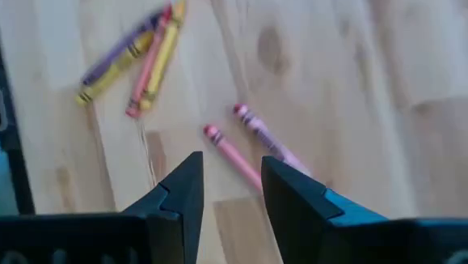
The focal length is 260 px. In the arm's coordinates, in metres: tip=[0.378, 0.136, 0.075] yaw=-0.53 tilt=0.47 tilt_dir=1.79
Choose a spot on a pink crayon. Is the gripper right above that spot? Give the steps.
Pink crayon: at (229, 151)
Where the gripper would land: (266, 145)
Gap right in the picture ~ -0.027 m
Gap up in the picture ~ -0.005 m
Picture right, in the arm's axes = (cos(yaw), sin(yaw)) = (cos(-0.53), sin(-0.53)) = (0.863, -0.506)
Picture up, in the arm's axes = (-sin(yaw), cos(yaw)) = (0.506, 0.863)
Move = gap right * picture right + gap up * picture up = -0.027 * (0.863, -0.506) + (-0.005) * (0.506, 0.863) = (-0.026, 0.009) m
New position = tip + move = (0.378, 0.136) + (-0.026, 0.009) = (0.352, 0.145) m
Distance to move = sqrt((-0.026)**2 + 0.009**2) = 0.028 m
Lined up (within 0.02 m)? 0.028 >= 0.02, so no
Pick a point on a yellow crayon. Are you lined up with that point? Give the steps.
Yellow crayon: at (166, 47)
Where the gripper would land: (266, 145)
Gap right in the picture ~ -0.076 m
Gap up in the picture ~ 0.072 m
Picture right, in the arm's axes = (cos(yaw), sin(yaw)) = (cos(-0.53), sin(-0.53)) = (0.863, -0.506)
Picture up, in the arm's axes = (-sin(yaw), cos(yaw)) = (0.506, 0.863)
Move = gap right * picture right + gap up * picture up = -0.076 * (0.863, -0.506) + 0.072 * (0.506, 0.863) = (-0.029, 0.101) m
New position = tip + move = (0.378, 0.136) + (-0.029, 0.101) = (0.349, 0.237) m
Distance to move = sqrt((-0.029)**2 + 0.101**2) = 0.105 m
Lined up (within 0.02 m)? 0.105 >= 0.02, so no
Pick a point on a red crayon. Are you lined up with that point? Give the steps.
Red crayon: at (132, 112)
Where the gripper would land: (266, 145)
Gap right in the picture ~ -0.109 m
Gap up in the picture ~ 0.023 m
Picture right, in the arm's axes = (cos(yaw), sin(yaw)) = (cos(-0.53), sin(-0.53)) = (0.863, -0.506)
Picture up, in the arm's axes = (-sin(yaw), cos(yaw)) = (0.506, 0.863)
Move = gap right * picture right + gap up * picture up = -0.109 * (0.863, -0.506) + 0.023 * (0.506, 0.863) = (-0.082, 0.075) m
New position = tip + move = (0.378, 0.136) + (-0.082, 0.075) = (0.296, 0.211) m
Distance to move = sqrt((-0.082)**2 + 0.075**2) = 0.111 m
Lined up (within 0.02 m)? 0.111 >= 0.02, so no
